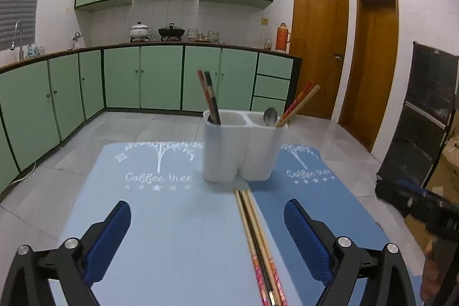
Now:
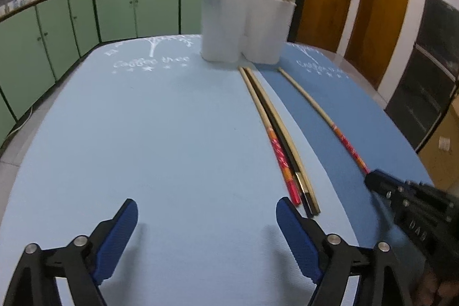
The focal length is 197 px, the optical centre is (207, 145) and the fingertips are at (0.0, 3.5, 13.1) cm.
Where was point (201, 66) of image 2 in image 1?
[202, 188]
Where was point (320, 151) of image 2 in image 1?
[293, 272]
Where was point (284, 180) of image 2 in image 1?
[260, 297]
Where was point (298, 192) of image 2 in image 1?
[269, 305]
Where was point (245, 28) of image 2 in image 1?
[242, 153]
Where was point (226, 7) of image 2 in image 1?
[226, 138]
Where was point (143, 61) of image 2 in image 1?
[151, 177]
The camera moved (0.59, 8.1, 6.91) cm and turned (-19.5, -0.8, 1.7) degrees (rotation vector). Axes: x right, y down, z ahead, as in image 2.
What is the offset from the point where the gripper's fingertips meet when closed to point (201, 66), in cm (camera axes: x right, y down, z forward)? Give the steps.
Same point in image 1: (202, 188)
Lens distortion: too large to triangulate
Depth by eye ≈ 29.1 cm
Right of the camera ≈ -0.8 cm
Down from the camera ≈ -12.4 cm
Offset = (right, down, depth) − fingertips = (-0.8, -12.4, 29.1) − (0.0, 3.5, 13.1) = (-0.8, -15.9, 16.0) cm
Between the fingers? no
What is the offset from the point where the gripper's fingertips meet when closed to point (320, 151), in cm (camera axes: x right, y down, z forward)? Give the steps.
Same point in image 1: (293, 272)
Lens distortion: too large to triangulate
Depth by eye ≈ 18.2 cm
Right of the camera ≈ 11.9 cm
Down from the camera ≈ 0.7 cm
Offset = (right, down, depth) − fingertips = (11.9, 0.7, 18.2) − (0.0, 3.5, 13.1) = (11.9, -2.8, 5.1) cm
Between the fingers? no
